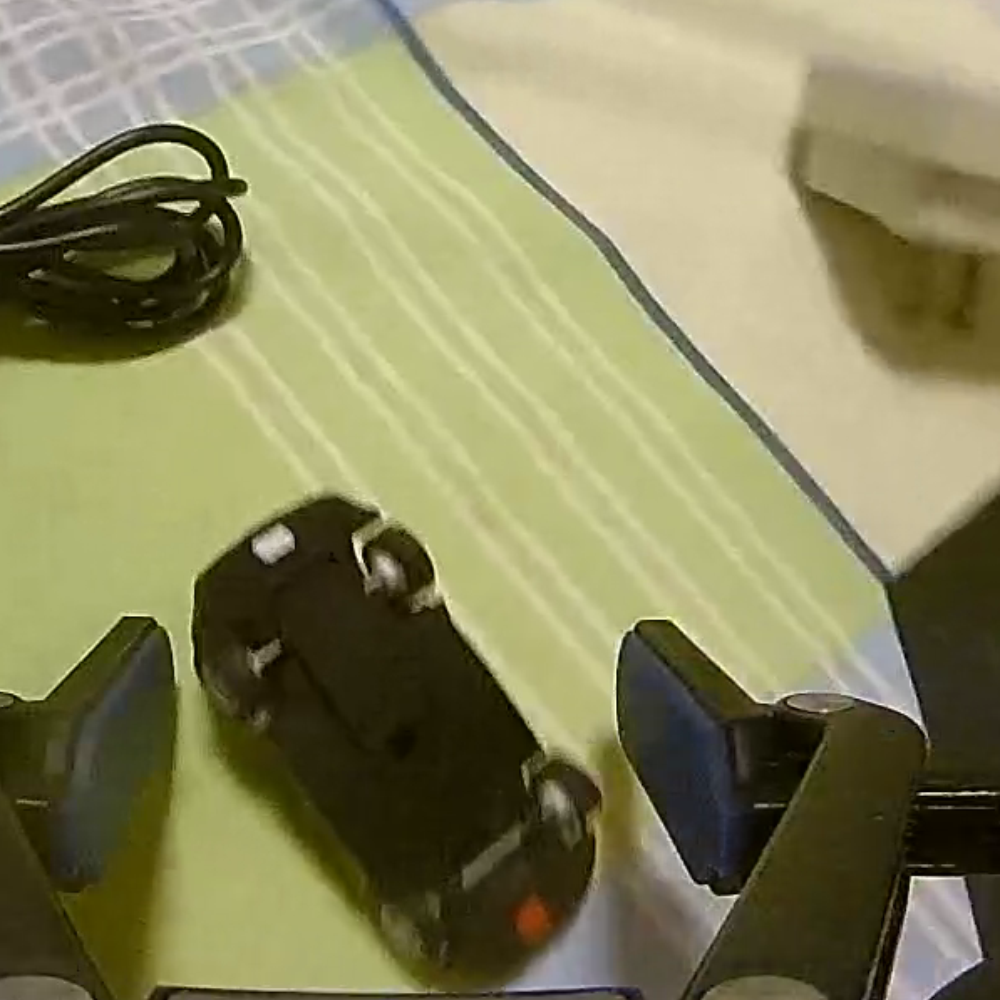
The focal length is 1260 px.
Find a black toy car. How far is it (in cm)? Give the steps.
Position in the image: (329, 644)
Edge pixels: (309, 802), (489, 672)
Size in the image = √((489 − 309)² + (802 − 672)²) = 222 px
Actual size ≈ 2.8 cm
Distance = focal length × actual size ÷ size in the image = 1260 × 2.8 ÷ 222 = 15.9 cm
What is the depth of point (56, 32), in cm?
22.4
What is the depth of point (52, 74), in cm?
21.9
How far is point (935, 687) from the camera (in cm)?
18.7
